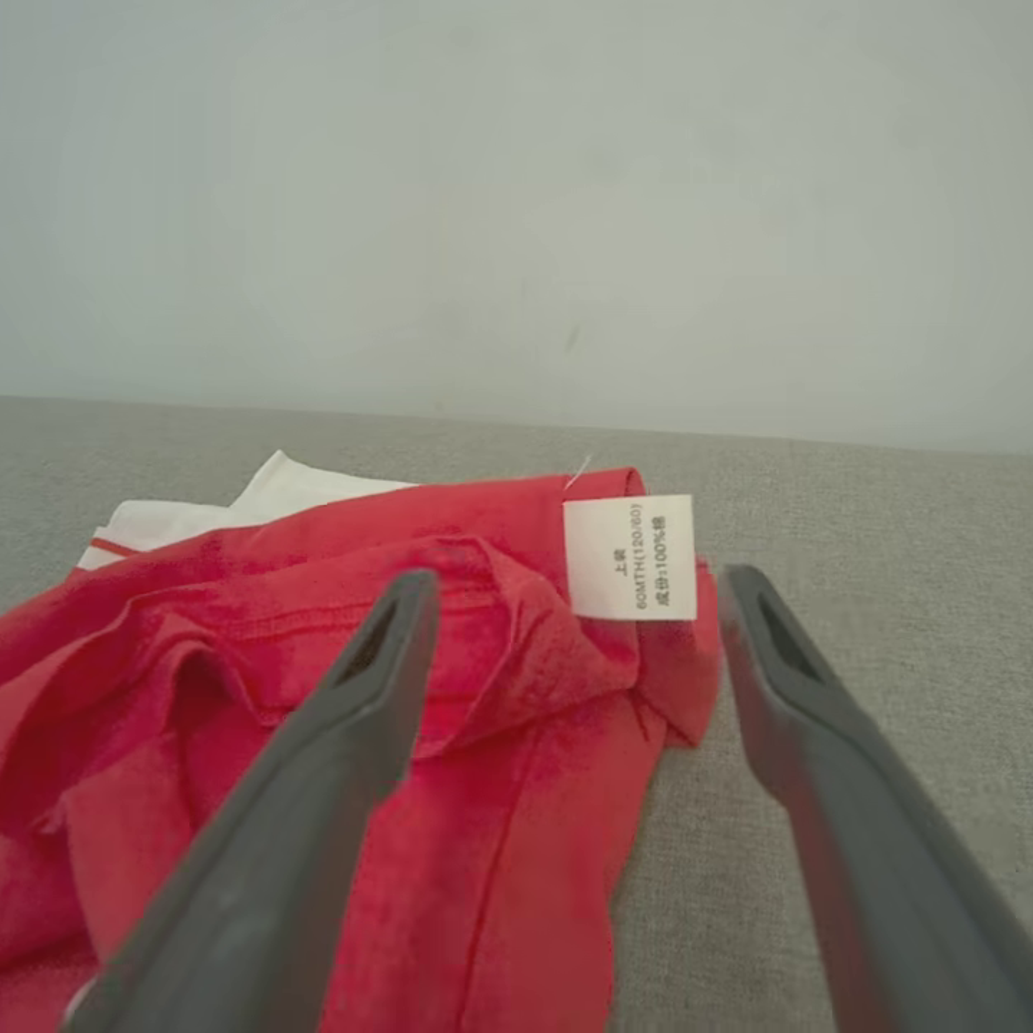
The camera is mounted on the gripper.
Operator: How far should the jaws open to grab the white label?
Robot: Looks like 3.1 centimetres.
